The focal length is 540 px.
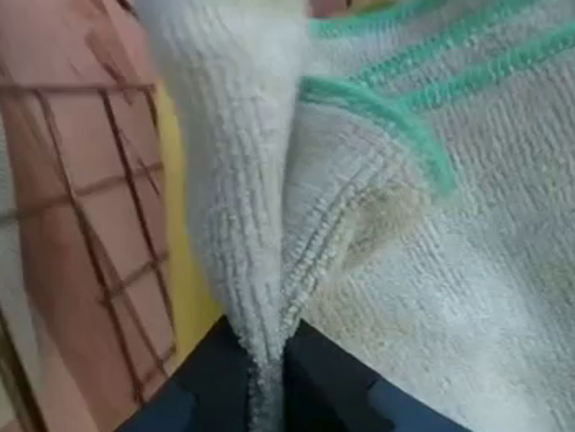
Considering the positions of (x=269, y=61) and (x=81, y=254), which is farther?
(x=81, y=254)

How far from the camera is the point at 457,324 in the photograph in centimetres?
14.3

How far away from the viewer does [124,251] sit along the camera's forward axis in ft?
0.708

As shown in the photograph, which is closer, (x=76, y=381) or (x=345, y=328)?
(x=345, y=328)

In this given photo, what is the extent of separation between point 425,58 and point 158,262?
12.5cm

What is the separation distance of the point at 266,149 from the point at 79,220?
0.144 meters

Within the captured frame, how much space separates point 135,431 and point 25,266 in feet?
0.617

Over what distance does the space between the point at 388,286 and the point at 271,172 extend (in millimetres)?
59

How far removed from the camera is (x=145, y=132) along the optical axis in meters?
0.206

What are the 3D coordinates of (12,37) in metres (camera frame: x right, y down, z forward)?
(-0.109, -0.071, 0.201)

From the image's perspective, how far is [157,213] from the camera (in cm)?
21.2

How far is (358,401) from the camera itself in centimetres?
6.9

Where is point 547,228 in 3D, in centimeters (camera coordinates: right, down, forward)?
(6.4, 0.3, 14.5)

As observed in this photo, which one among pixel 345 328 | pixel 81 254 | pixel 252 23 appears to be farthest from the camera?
pixel 81 254

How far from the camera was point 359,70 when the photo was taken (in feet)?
0.530

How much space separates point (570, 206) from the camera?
0.143m

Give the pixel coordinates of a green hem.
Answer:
(411, 124)

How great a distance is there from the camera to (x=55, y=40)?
20.1cm
